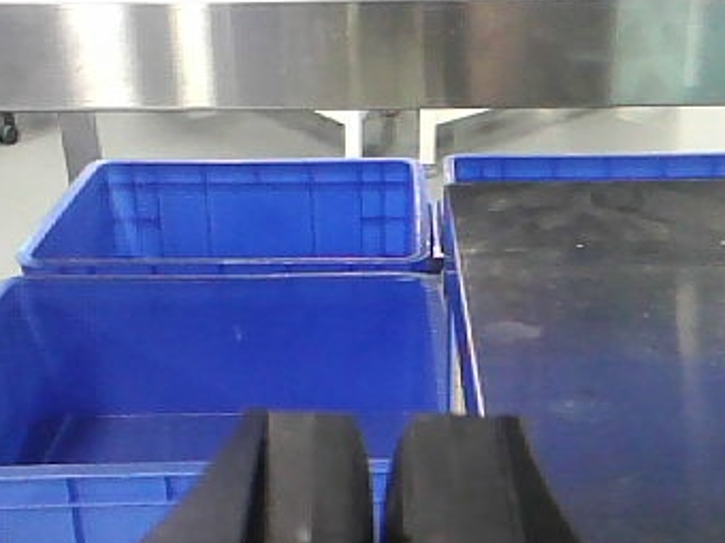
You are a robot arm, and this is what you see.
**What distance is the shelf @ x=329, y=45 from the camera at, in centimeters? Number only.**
55

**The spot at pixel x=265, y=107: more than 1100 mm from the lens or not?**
No

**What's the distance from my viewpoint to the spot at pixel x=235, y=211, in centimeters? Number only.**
129

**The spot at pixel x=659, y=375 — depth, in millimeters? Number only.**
408

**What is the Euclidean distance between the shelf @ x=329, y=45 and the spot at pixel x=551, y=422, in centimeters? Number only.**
25

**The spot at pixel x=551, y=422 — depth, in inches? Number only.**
15

